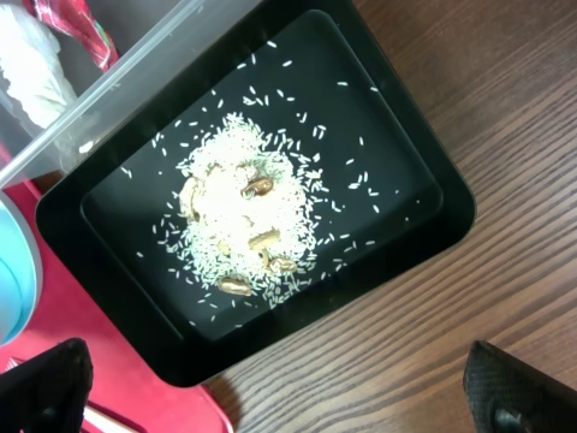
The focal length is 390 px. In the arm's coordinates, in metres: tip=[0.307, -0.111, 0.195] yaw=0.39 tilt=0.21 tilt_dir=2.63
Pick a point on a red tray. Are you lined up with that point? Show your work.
Red tray: at (154, 407)
Spot straight below the gripper: (315, 192)
Offset right in the image: about -0.147 m
Offset up in the image: about -0.215 m
Image right, in the arm's axes = (cos(yaw), sin(yaw)) = (cos(0.39), sin(0.39)) = (0.925, 0.380)
Image up, in the arm's axes = (-sin(yaw), cos(yaw)) = (-0.380, 0.925)
Move = offset right * image right + offset up * image up = -0.147 * (0.925, 0.380) + (-0.215) * (-0.380, 0.925) = (-0.054, -0.255) m
Goal = tip + move = (0.307, -0.111) + (-0.054, -0.255) = (0.253, -0.366) m
Distance to move = sqrt((-0.054)^2 + (-0.255)^2) = 0.261 m
Lined up (within 0.02 m)? 0.261 >= 0.02, so no
